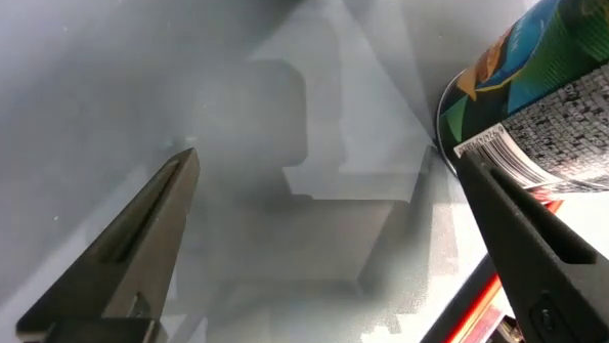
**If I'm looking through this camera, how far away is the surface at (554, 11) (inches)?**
approx. 3.4in

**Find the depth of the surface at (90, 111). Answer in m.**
approx. 0.155m

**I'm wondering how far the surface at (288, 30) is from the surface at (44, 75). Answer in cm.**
approx. 11.7cm

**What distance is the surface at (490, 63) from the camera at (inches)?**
approx. 4.5in

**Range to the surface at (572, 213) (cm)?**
approx. 14.6cm

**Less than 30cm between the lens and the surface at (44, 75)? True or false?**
true

